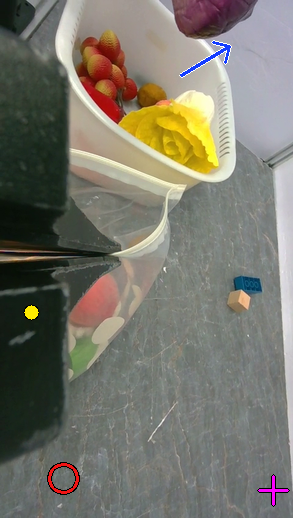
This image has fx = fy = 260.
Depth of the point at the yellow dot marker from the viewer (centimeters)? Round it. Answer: 3 cm
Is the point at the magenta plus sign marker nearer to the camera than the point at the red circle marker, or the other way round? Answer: the point at the red circle marker
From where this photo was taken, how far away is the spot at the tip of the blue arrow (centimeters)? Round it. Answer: 64 cm
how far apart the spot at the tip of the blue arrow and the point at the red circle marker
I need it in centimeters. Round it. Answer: 88 cm
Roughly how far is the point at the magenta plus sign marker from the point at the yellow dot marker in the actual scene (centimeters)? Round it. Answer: 62 cm
